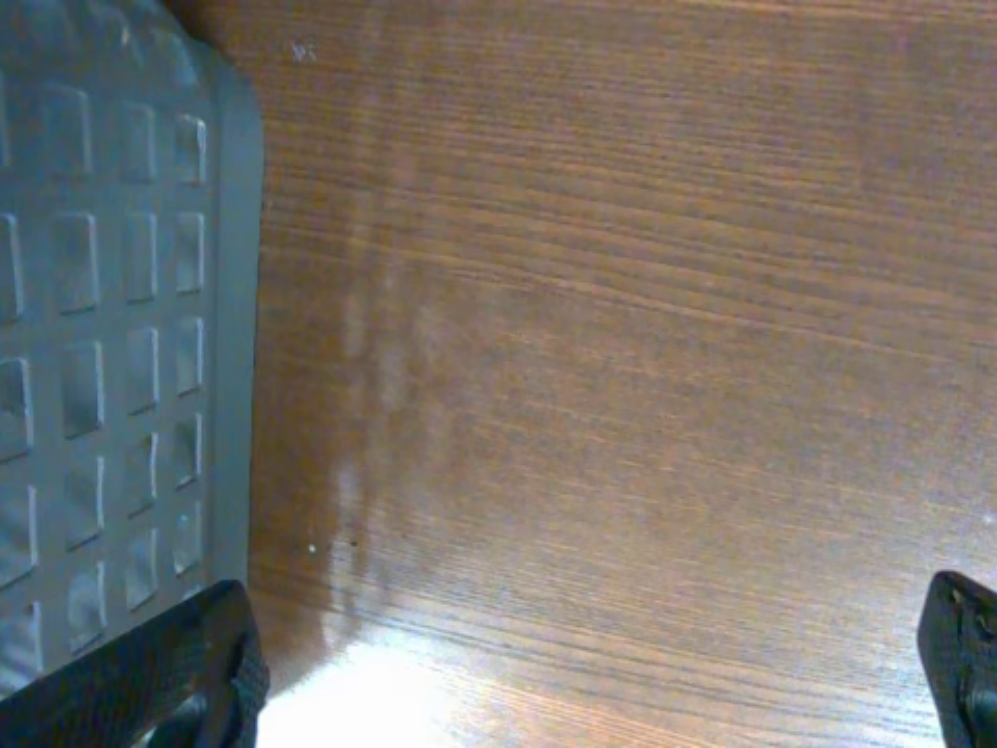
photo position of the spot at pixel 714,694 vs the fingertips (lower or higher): lower
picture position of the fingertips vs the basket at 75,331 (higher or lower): lower
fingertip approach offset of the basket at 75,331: 10.3 cm
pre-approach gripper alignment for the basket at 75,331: left by 14.6 cm, up by 0.0 cm
